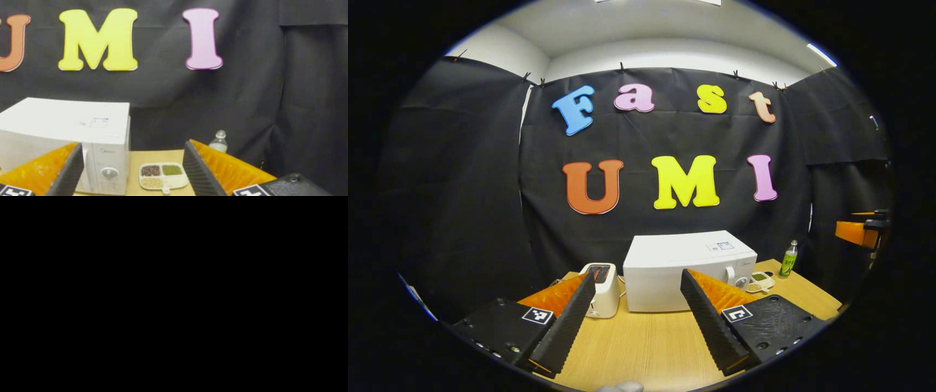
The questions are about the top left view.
(1) distance camera the spot at pixel column 154, row 154
a. 217.7cm
b. 134.1cm
c. 50.8cm
d. 82.6cm
Solution: d
(2) How far back from the lens is the spot at pixel column 78, row 134?
a. 45.5cm
b. 21.4cm
Solution: a
(3) need distance the spot at pixel column 248, row 96 to the spot at pixel column 128, row 195
a. 72.2cm
b. 48.7cm
Solution: a
(4) Please determine how far apart the spot at pixel column 154, row 154 and the spot at pixel column 238, row 177 are.
a. 77.4cm
b. 142.1cm
c. 42.1cm
d. 22.9cm
Solution: a
(5) quick q: the spot at pixel column 238, row 177 under 20cm from the cam?
a. Yes
b. No
Solution: a
(6) What depth would a depth sensor at the camera report for the spot at pixel column 179, row 193?
a. 263.6cm
b. 125.3cm
c. 59.5cm
Solution: c
(7) Camera distance of the spot at pixel column 24, row 107?
a. 31.1cm
b. 17.5cm
c. 55.6cm
d. 99.2cm
Solution: c
